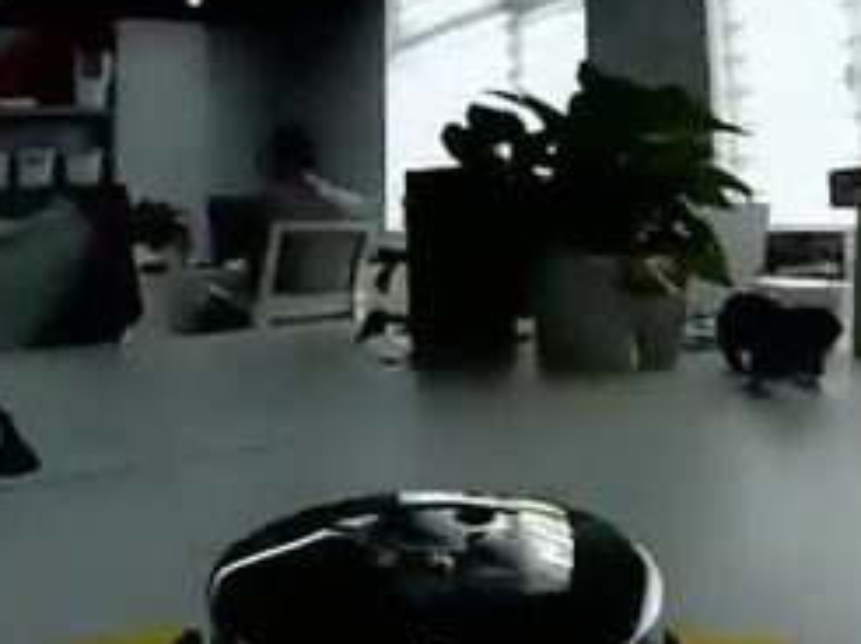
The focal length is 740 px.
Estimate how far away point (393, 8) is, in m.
4.204
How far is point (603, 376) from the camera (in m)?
0.801
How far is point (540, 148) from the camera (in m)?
0.871
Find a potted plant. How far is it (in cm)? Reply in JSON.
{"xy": [610, 173], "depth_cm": 83.0}
